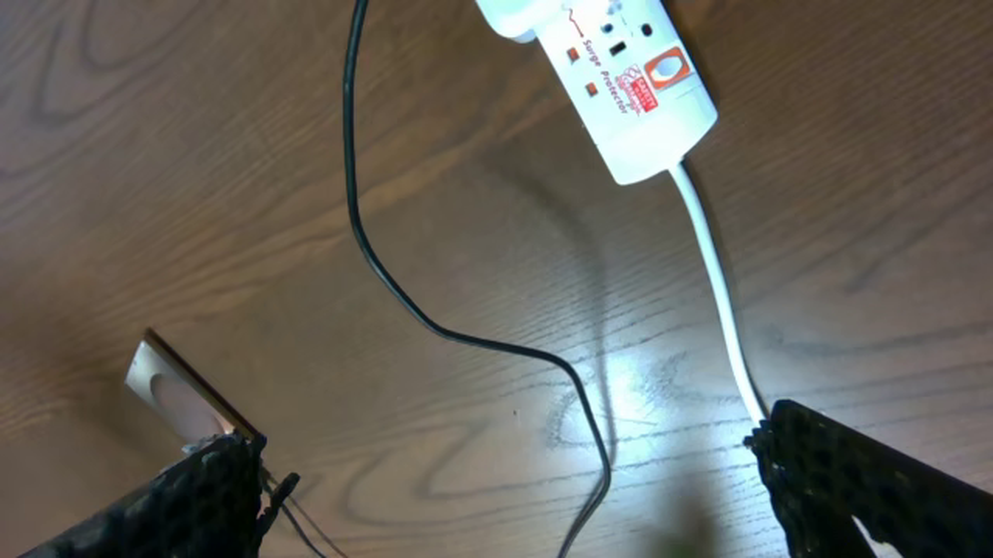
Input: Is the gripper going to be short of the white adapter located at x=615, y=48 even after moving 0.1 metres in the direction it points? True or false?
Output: true
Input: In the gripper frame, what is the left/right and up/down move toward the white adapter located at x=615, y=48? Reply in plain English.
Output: About 0.068 metres right and 0.071 metres up.
